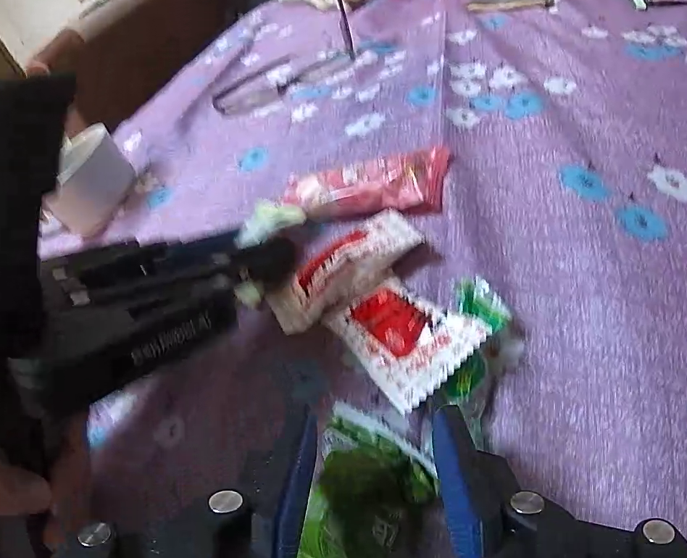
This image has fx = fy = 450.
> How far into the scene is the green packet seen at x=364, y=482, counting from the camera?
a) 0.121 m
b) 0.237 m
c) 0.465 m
a)
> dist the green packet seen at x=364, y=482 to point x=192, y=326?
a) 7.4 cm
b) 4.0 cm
a)
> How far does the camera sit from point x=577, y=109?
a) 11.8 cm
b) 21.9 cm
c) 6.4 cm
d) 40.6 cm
b)
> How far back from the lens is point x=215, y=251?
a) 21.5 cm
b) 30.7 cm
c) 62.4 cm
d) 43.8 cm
a)
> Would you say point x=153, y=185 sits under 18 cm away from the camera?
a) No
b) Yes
a)
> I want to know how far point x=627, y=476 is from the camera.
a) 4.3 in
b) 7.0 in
a)
